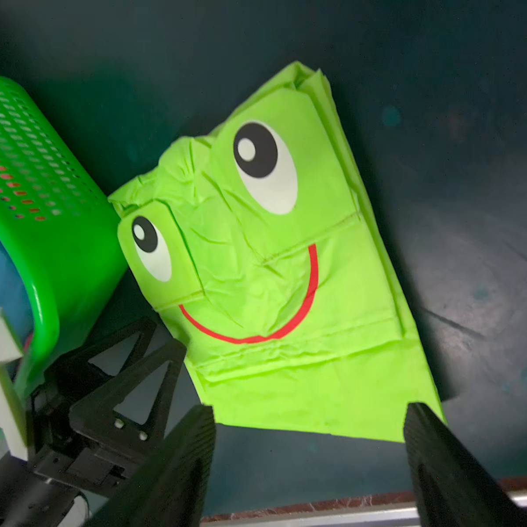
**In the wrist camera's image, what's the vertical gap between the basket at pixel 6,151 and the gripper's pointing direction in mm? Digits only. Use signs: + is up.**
57

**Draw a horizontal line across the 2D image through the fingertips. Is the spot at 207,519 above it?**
no

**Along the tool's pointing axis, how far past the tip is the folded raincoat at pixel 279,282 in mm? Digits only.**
105

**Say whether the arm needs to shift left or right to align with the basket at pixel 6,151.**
left

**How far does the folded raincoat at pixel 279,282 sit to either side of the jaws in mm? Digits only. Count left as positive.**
12

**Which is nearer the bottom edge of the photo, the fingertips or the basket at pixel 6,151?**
the fingertips

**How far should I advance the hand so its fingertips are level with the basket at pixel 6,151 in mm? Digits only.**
166

